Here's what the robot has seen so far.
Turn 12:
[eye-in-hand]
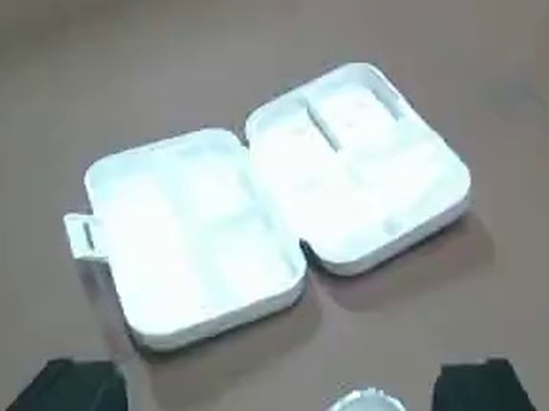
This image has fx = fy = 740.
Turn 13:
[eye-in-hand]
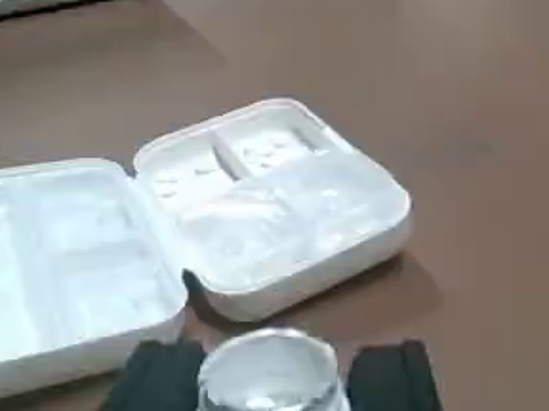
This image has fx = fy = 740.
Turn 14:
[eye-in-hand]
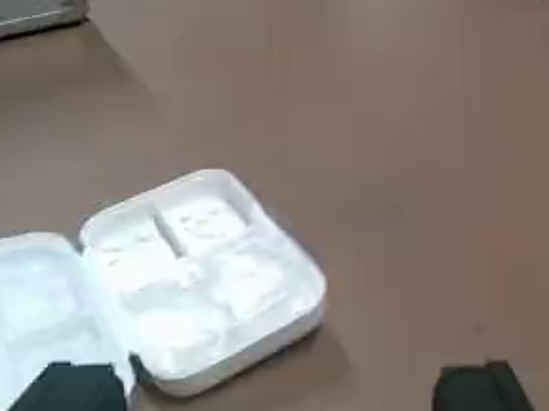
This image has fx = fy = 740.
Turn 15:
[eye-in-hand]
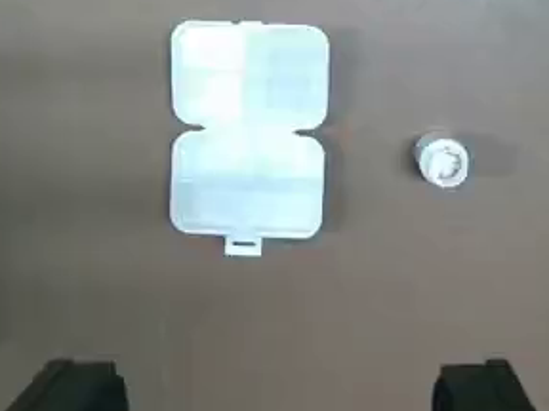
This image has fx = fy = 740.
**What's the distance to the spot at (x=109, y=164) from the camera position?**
About 22.1 in.

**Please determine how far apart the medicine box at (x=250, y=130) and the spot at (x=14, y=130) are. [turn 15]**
About 7.0 in.

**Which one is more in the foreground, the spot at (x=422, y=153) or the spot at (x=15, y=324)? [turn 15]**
The spot at (x=422, y=153).

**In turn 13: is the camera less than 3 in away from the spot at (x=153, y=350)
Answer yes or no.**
No.

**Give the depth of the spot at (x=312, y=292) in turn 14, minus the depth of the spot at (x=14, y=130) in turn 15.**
-10.6 in.

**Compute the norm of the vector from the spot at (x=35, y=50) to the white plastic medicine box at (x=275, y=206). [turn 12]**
About 9.1 in.

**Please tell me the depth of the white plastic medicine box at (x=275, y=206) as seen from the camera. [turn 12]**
About 13.0 in.

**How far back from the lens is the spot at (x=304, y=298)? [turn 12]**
About 12.3 in.

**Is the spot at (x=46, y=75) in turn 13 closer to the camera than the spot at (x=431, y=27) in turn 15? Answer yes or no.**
Yes.

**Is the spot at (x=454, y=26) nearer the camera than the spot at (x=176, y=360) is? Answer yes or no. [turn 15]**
Yes.

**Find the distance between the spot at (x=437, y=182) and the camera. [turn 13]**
About 11.7 in.

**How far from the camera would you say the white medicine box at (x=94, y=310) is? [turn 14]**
About 11.8 in.

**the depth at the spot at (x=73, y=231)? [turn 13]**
About 10.3 in.

